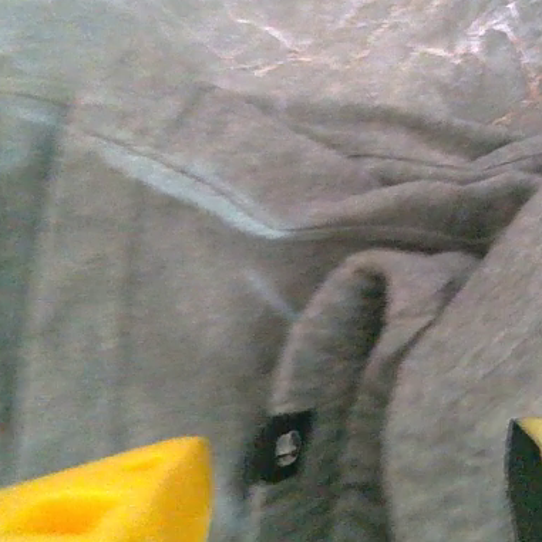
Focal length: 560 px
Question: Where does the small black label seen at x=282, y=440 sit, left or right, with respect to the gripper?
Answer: Left, that's it.

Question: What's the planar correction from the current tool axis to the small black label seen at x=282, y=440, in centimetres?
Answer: The gripper should go 1.7 cm left and 2.6 cm down.

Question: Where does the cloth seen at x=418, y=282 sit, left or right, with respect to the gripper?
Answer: Right, that's it.

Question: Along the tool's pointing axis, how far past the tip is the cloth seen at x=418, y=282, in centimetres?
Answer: 4.7 cm forward.

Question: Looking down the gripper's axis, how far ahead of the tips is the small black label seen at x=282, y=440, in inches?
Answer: 1.1 in or so.

